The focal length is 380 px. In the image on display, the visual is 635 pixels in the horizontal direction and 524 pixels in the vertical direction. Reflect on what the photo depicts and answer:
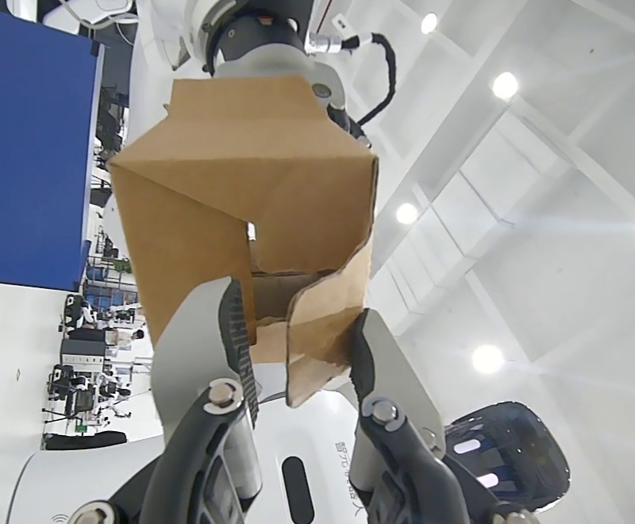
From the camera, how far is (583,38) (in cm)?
475.2

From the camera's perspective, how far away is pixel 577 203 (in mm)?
4633

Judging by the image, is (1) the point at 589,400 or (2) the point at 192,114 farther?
(1) the point at 589,400

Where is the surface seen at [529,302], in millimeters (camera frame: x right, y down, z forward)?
(2780, 522, 5023)

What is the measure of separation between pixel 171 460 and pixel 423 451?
5.4 centimetres

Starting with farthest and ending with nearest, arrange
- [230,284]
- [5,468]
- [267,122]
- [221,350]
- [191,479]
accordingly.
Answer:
[5,468]
[267,122]
[230,284]
[221,350]
[191,479]

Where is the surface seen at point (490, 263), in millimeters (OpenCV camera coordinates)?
(2462, 22, 5543)

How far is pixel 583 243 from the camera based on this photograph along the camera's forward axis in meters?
4.545

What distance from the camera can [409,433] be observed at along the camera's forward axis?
0.083 metres

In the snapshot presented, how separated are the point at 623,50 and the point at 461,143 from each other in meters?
2.072

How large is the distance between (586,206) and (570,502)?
3.330 meters

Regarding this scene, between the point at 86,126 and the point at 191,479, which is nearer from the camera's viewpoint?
the point at 191,479

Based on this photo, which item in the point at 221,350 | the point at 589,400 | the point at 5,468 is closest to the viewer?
the point at 221,350

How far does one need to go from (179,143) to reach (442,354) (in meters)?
6.423

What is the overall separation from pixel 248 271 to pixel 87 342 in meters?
7.197

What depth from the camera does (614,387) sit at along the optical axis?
13.038ft

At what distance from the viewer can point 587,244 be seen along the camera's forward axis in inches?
177.35

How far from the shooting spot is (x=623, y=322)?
4.115 metres

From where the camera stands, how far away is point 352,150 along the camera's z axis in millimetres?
129

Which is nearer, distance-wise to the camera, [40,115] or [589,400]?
[40,115]

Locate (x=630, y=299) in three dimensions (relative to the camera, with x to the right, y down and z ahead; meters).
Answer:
(3.394, 0.390, 4.088)

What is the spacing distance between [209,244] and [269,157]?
3.3 centimetres

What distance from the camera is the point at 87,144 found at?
0.925 m
